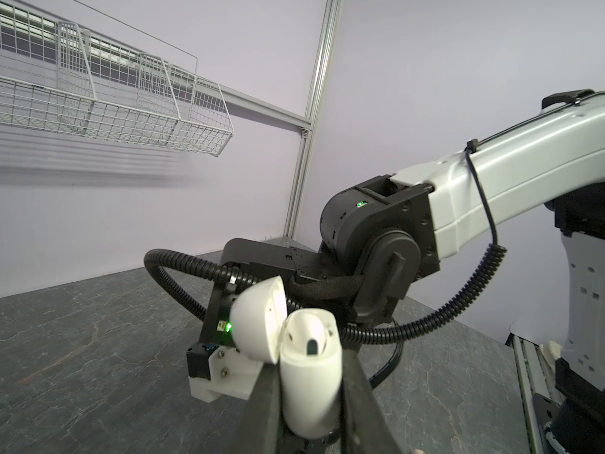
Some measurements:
The z-distance from the camera to the white charging case at (x=311, y=377) is 7.5 centimeters.
From the lens, the point at (x=51, y=355) is about 33.6 centimeters away.
Relative to the camera, the point at (x=573, y=317) sits at a depth of 30.0 centimeters.
The range from the camera to the point at (x=484, y=325) is 67.3 centimeters.
Going straight from the white charging case at (x=311, y=377) to the point at (x=59, y=289) covers 56.9 centimeters.
